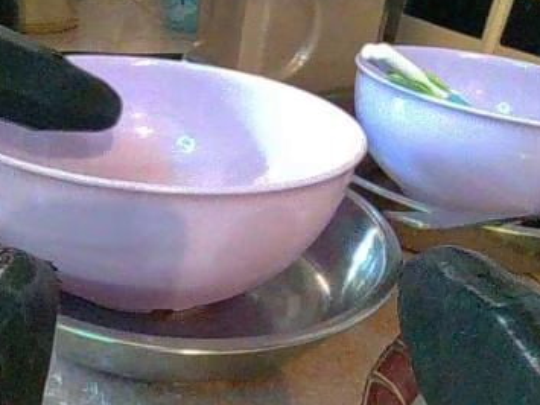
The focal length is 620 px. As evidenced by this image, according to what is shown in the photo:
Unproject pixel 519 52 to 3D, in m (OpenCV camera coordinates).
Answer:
(0.153, -0.093, 0.410)

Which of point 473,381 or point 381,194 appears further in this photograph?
point 381,194

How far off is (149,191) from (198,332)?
69mm

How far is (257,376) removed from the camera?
198 mm

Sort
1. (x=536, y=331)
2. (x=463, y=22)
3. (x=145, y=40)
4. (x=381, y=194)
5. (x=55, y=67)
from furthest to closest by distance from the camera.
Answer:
(x=145, y=40) → (x=463, y=22) → (x=381, y=194) → (x=55, y=67) → (x=536, y=331)

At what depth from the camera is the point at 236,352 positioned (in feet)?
0.525

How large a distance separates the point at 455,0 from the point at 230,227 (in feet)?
1.155

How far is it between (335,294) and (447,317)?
0.137 meters

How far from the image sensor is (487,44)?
430 mm

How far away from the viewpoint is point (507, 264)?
27.8 cm

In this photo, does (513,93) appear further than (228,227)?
Yes

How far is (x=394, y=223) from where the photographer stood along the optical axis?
0.897 feet

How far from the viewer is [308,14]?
16.56 inches

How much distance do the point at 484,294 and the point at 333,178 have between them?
10.0cm

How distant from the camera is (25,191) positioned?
153mm

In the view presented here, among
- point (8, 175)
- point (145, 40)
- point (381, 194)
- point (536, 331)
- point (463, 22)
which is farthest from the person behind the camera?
point (145, 40)

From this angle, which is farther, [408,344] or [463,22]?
[463,22]

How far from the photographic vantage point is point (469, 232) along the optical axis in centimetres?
26.0

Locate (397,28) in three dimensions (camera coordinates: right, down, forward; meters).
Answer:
(0.099, -0.138, 0.509)

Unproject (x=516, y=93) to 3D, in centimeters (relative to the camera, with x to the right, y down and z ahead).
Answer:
(13.8, -6.1, 37.2)

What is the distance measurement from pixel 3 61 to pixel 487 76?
28.6 centimetres

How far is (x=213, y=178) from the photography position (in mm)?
265

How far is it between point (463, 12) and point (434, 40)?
31 millimetres
